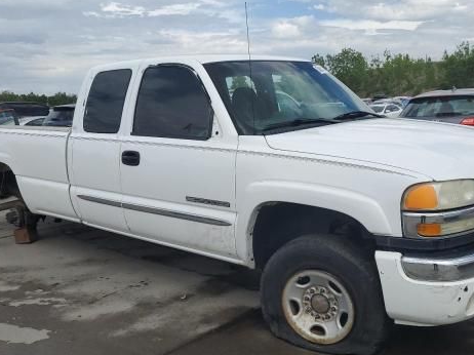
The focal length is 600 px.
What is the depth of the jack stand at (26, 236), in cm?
691.0
